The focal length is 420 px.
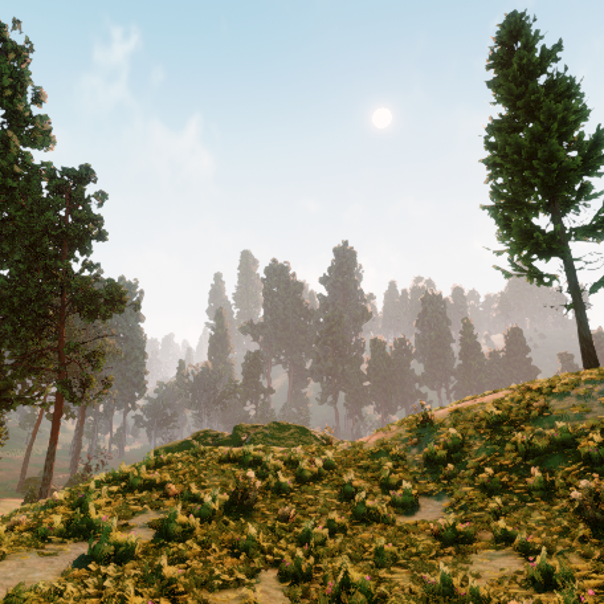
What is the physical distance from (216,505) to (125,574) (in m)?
3.46

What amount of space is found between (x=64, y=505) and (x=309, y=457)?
712 centimetres

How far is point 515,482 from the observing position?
9.85 meters

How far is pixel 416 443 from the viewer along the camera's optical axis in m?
13.9

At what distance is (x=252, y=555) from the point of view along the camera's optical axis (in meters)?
6.48

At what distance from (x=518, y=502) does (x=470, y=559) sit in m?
2.83

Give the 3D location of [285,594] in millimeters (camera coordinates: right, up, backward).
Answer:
(-229, -3662, -5314)

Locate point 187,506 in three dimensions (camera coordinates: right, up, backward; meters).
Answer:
(-2.41, -4.26, -8.67)

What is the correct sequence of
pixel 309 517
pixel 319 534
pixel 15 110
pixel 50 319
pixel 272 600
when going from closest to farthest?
pixel 272 600, pixel 319 534, pixel 309 517, pixel 50 319, pixel 15 110

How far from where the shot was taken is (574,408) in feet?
38.9

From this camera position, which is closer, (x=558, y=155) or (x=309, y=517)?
(x=309, y=517)

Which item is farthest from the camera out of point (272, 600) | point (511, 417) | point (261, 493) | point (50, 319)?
point (50, 319)

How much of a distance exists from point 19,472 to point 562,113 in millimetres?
87297

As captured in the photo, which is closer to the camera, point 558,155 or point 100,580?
point 100,580

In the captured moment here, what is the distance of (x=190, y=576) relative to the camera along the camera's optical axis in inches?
198

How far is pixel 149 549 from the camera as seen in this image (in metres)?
6.11

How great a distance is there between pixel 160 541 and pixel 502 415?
1039cm

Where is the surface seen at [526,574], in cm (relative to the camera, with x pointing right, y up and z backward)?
(309, -379, -612)

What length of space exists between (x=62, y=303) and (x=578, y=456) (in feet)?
110

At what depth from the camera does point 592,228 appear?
1723cm

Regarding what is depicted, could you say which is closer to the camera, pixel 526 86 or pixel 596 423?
pixel 596 423

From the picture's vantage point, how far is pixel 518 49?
18831mm

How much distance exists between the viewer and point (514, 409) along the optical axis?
1322cm
